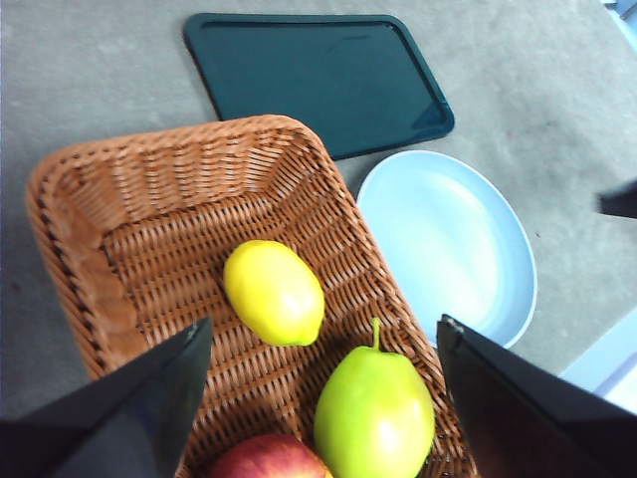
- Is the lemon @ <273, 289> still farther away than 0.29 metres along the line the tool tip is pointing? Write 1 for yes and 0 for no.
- 0
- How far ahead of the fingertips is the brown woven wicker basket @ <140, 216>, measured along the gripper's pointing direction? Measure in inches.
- roughly 7.4 inches
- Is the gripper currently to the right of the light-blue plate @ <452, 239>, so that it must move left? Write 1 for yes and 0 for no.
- 0
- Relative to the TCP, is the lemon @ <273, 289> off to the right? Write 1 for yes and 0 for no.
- 0
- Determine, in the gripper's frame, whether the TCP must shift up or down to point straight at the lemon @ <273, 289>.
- down
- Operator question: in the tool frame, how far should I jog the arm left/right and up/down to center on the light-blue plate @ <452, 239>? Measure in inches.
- 5.0 inches right; 3.4 inches down
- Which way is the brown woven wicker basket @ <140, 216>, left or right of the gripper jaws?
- left
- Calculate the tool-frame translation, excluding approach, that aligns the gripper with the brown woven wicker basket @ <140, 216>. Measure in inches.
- 5.1 inches left; 1.0 inches down
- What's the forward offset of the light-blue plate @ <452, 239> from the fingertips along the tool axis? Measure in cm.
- roughly 30.9 centimetres
